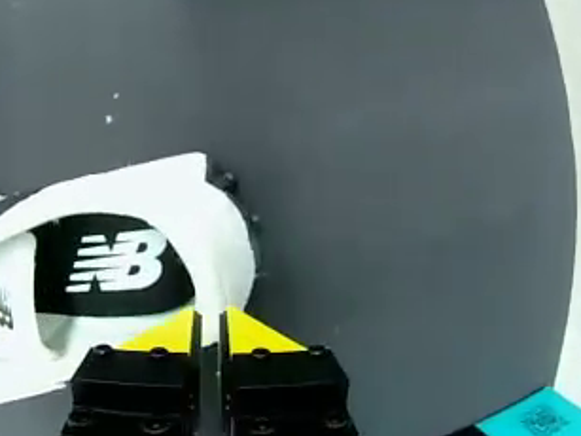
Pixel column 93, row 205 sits 0.133 metres from the camera.
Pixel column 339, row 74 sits 0.236 metres from the camera.
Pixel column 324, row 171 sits 0.242 metres from the camera.
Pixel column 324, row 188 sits 0.244 metres from the camera.
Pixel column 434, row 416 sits 0.289 metres from the camera.
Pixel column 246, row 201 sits 0.235 metres from the camera.
